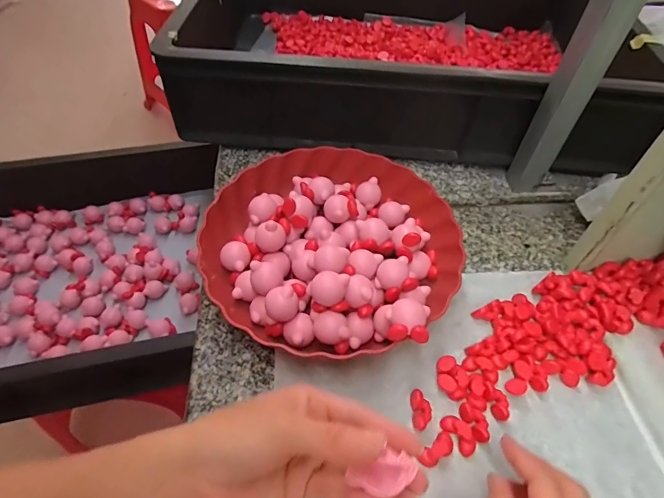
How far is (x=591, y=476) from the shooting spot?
0.32m

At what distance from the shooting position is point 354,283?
348 millimetres

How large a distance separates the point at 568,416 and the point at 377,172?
29.5 centimetres

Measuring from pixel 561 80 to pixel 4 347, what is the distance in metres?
0.80

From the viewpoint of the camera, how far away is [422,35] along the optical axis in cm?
69.5

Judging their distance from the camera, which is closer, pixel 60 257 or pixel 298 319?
pixel 298 319

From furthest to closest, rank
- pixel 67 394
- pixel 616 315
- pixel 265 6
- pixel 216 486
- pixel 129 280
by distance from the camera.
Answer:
pixel 265 6, pixel 129 280, pixel 67 394, pixel 616 315, pixel 216 486

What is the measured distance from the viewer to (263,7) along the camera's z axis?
2.468 feet

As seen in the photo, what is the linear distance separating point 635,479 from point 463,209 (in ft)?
0.97

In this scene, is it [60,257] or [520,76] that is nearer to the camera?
[520,76]

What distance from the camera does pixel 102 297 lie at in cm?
65.1

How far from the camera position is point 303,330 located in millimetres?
347

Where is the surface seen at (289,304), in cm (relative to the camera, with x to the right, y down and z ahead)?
(-3.6, 4.7, 34.4)

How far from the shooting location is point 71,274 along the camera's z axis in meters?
0.68

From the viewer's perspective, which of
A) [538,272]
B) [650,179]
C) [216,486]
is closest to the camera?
[216,486]

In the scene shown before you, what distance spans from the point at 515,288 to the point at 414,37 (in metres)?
0.46

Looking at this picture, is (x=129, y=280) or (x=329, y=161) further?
(x=129, y=280)

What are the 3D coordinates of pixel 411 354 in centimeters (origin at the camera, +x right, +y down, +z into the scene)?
(7.1, 9.5, 36.7)

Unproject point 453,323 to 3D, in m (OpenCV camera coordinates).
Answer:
(0.117, 0.072, 0.393)

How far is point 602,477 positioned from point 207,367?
0.33 meters

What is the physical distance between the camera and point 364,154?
0.46 metres

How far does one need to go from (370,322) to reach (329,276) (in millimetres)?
58

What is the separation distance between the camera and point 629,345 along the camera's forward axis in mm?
370
